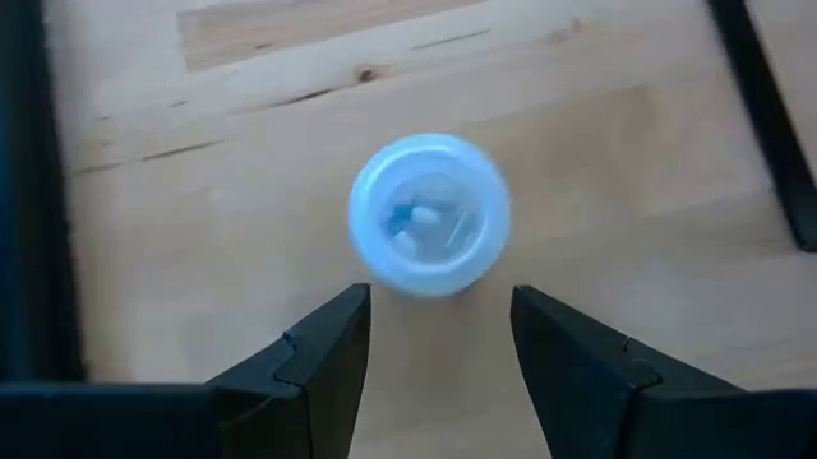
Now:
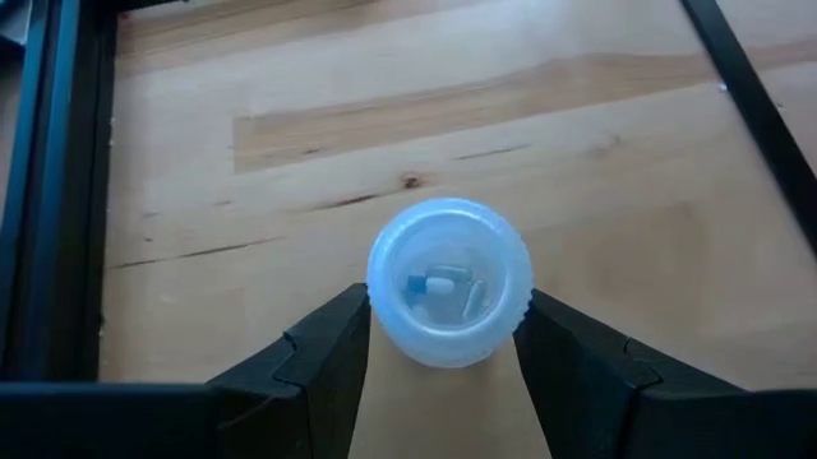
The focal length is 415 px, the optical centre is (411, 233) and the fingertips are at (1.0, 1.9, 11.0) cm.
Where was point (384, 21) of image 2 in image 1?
out of view
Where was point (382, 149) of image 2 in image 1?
[335, 41]
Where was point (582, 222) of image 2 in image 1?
[540, 110]
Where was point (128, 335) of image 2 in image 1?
[98, 242]
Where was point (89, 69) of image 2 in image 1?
out of view
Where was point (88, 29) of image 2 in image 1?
out of view
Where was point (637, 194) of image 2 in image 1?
[595, 80]
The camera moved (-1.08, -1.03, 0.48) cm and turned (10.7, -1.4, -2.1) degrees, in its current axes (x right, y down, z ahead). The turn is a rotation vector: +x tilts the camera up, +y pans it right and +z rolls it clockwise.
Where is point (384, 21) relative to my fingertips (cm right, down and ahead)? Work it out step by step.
Same point in image 1: out of view, so can't triangulate
Depth ≈ 18.0 cm
Right of the camera = (x - centre x) * depth / focal length = (384 - 411) * 18.0 / 415 = -1.2 cm
Down from the camera = (y - centre y) * depth / focal length = (21 - 233) * 18.0 / 415 = -9.2 cm
From the fingertips = (right, down, depth) - fingertips = (-1.2, -9.2, 18.0) - (1.0, 1.9, 11.0) = (-2.2, -11.1, 7.0) cm
Between the fingers? no
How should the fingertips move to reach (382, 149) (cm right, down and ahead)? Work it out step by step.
Same point in image 1: (335, 41)
Lens distortion: small
Corrected for the turn = (335, 41) rotated by (-10.7, 1.4, 2.1) degrees = (355, 127)
Parallax in x = 355 - 382 = -27 px
Pixels from centre = 355 - 411 = -56 px
Depth = (focal length * move right - pixels from centre * move ahead) / parallax = (415 * (-1.08) - (-56) * 0.48) / (-27) = (-448.2 - (-26.88)) / (-27) = -421.32 / (-27) = 15.6 cm
Right of the camera = (x - centre x) * depth / focal length = (382 - 411) * 15.6 / 415 = -1.1 cm
Down from the camera = (y - centre y) * depth / focal length = (149 - 233) * 15.6 / 415 = -3.2 cm
From the fingertips = (right, down, depth) - fingertips = (-1.1, -3.2, 15.6) - (1.0, 1.9, 11.0) = (-2.1, -5.1, 4.6) cm
Between the fingers? no
